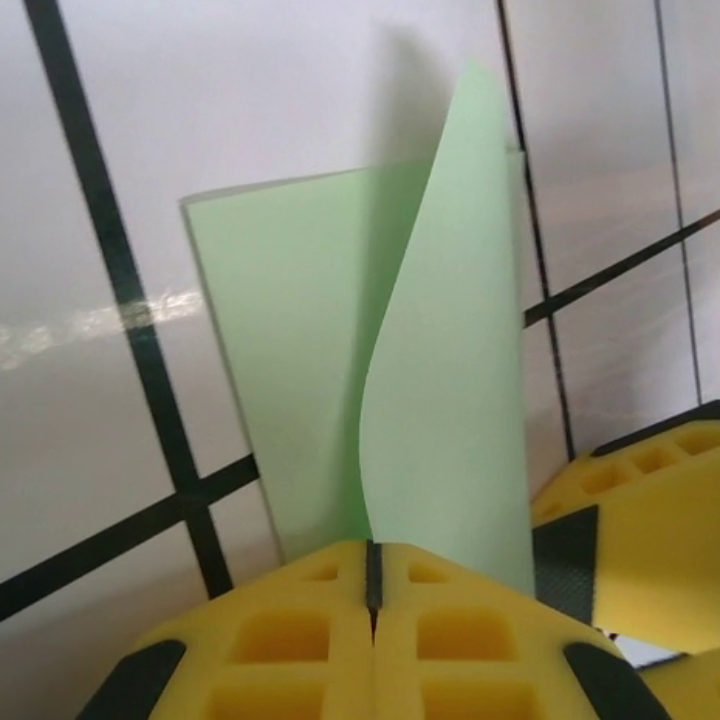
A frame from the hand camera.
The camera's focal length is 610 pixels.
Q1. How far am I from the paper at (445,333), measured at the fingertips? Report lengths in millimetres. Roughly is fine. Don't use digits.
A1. forty-two millimetres

